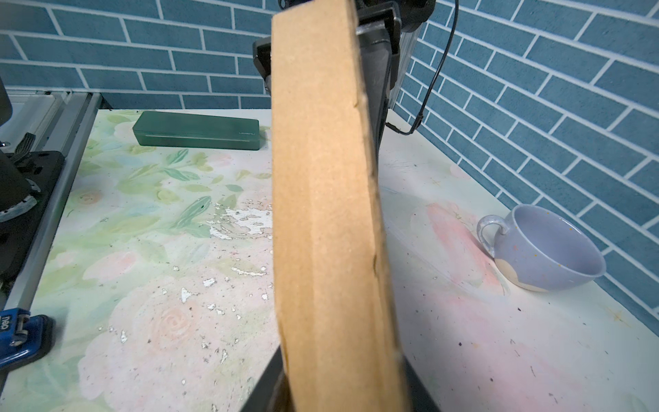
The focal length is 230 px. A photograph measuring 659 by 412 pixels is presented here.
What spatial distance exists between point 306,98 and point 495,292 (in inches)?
14.65

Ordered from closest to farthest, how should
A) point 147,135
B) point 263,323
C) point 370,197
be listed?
1. point 370,197
2. point 263,323
3. point 147,135

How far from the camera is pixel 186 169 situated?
376 millimetres

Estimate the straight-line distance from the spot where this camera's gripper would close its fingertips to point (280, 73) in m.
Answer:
0.114

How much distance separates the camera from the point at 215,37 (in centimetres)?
48.8

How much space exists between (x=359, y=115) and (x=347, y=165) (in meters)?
0.020

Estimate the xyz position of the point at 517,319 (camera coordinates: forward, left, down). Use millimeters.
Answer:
(314, -247, 131)

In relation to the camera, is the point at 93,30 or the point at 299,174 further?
the point at 93,30

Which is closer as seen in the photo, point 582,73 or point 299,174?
point 299,174

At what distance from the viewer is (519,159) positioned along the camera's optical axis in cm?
48.8

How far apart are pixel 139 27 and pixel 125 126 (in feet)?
0.592

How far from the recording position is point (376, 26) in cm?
14.8

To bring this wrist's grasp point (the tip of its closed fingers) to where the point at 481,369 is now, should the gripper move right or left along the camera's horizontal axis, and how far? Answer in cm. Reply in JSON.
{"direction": "right", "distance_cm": 16.4}

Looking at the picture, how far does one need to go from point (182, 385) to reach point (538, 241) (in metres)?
0.502

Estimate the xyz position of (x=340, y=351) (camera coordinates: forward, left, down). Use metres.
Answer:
(0.070, -0.002, 0.038)

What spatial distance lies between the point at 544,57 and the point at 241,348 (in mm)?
650

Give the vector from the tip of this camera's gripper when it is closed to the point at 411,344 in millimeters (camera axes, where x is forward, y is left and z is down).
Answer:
(167, -86, 86)

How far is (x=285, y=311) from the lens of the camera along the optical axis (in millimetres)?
79

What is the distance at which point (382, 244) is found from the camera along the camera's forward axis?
76 millimetres

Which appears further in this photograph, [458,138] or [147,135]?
[458,138]

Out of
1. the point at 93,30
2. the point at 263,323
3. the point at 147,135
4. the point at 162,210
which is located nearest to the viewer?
the point at 263,323

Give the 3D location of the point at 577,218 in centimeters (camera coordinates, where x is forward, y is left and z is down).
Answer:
(42.3, -44.2, 0.4)

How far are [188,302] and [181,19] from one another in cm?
50.7

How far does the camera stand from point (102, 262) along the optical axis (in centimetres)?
25.4

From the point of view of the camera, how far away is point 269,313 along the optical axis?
0.832ft

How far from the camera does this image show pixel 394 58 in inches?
6.62

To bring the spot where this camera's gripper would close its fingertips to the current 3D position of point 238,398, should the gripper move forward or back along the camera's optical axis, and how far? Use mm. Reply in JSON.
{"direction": "forward", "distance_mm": 107}
